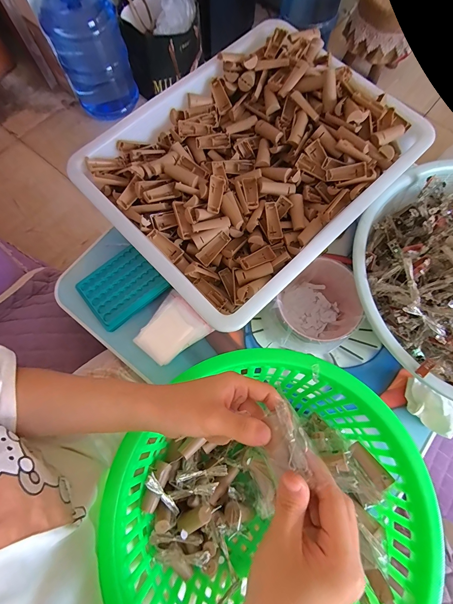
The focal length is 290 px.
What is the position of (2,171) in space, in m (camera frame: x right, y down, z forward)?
(-0.839, -0.488, 1.081)

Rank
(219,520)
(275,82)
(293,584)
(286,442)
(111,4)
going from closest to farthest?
1. (293,584)
2. (286,442)
3. (219,520)
4. (275,82)
5. (111,4)

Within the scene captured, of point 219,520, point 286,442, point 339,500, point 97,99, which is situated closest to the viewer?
point 339,500

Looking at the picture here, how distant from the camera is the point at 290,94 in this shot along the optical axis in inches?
16.53

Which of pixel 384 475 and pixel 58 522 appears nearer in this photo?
pixel 58 522

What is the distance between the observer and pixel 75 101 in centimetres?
128.1

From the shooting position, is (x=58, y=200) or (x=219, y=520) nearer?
(x=219, y=520)

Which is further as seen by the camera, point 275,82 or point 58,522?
point 275,82

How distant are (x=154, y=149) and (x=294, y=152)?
206mm

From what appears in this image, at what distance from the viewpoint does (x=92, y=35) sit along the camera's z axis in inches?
39.47

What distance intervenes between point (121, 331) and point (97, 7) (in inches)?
45.54

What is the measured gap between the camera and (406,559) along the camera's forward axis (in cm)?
29.5

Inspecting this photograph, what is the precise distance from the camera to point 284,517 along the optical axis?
0.191 m

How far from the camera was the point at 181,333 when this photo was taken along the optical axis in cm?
43.7

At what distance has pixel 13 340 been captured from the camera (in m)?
0.504

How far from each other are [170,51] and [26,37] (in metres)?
0.604

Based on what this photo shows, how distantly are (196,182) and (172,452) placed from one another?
0.359 m

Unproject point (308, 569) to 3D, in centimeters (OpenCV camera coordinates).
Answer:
(5.0, 16.2, 17.5)

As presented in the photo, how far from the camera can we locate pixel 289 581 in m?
0.175

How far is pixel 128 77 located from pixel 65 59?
25.4cm

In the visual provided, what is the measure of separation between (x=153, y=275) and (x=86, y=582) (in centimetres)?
34.8

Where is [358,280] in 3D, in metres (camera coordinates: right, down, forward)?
(0.164, -0.027, 0.359)

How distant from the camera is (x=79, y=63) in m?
1.130
